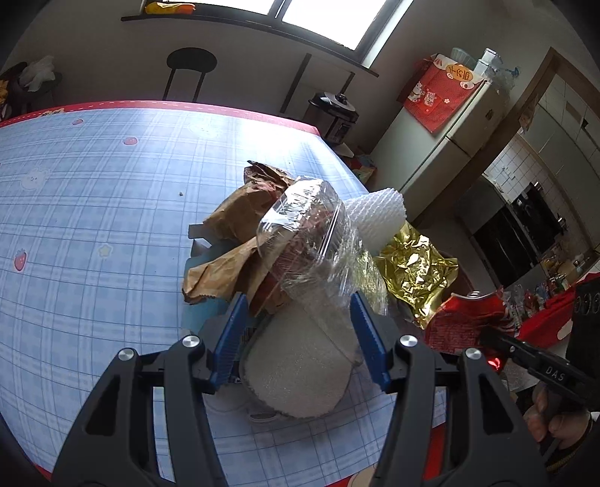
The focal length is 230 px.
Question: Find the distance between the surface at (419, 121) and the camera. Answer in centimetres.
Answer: Looks like 125.2 centimetres.

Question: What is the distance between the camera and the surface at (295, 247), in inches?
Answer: 5.3 inches or so.

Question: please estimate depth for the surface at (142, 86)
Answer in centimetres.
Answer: Close to 78.3 centimetres.

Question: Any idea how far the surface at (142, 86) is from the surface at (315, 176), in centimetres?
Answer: About 115.7 centimetres apart.

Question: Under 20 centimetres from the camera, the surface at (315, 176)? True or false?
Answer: false

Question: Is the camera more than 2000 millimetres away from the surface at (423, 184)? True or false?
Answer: false

